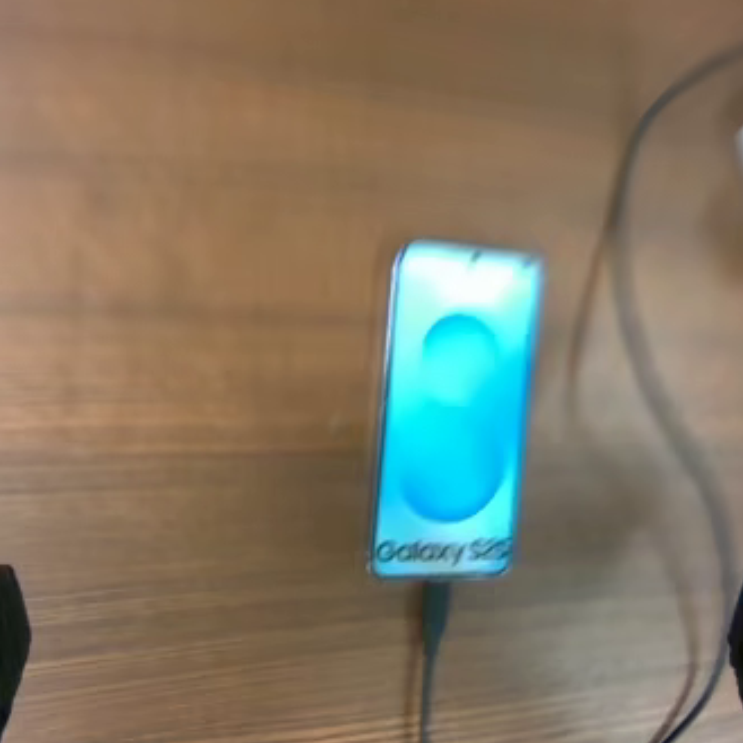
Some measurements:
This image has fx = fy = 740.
[request] Along whichever side is longest, how long is the phone (centimetres)? Leave out the unit.
[reply] 14.8
